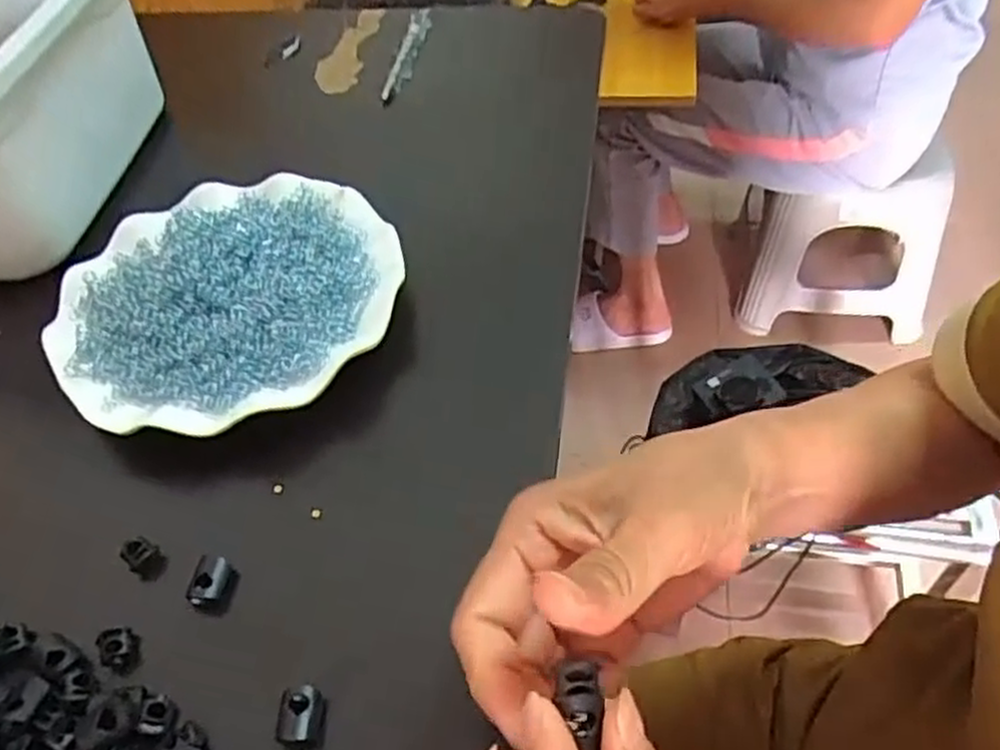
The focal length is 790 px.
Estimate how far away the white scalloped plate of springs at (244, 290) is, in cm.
42.0
